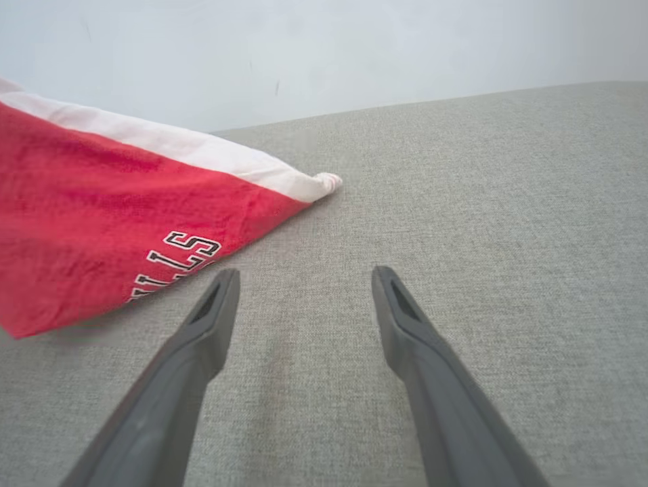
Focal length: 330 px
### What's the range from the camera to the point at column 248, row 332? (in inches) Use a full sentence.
From where the picture was taken, the point at column 248, row 332 is about 6.1 inches away.

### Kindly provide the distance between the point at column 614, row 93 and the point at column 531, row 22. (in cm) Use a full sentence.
The point at column 531, row 22 lies at a distance from the point at column 614, row 93 of about 21.1 centimeters.

